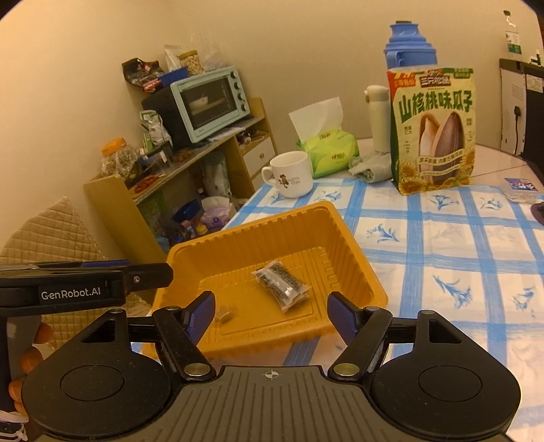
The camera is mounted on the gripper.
the surface at column 77, row 187 depth (from camera): 84 centimeters
the surface at column 202, row 102 to the surface at column 77, row 187 straight line: 68 centimeters
estimated depth of the surface at column 290, row 346: 28 centimeters
the surface at column 126, row 393 z distance from camera: 4 centimeters
depth reading for the surface at column 231, row 421: 4 centimeters
distance between the surface at column 290, row 346 and the surface at column 126, row 393: 26 centimeters
viewer distance to the surface at column 393, row 217: 42 centimeters
